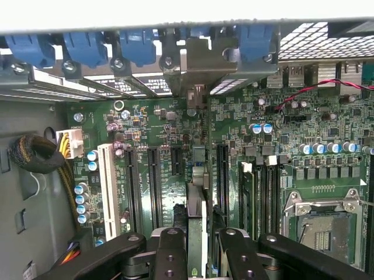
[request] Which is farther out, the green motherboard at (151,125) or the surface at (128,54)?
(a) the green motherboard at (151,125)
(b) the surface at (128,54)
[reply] a
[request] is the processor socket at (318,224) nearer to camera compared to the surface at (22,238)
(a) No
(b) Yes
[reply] a
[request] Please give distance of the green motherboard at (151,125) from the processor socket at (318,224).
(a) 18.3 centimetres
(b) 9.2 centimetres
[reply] a
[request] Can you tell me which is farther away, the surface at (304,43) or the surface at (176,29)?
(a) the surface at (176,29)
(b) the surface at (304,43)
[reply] b
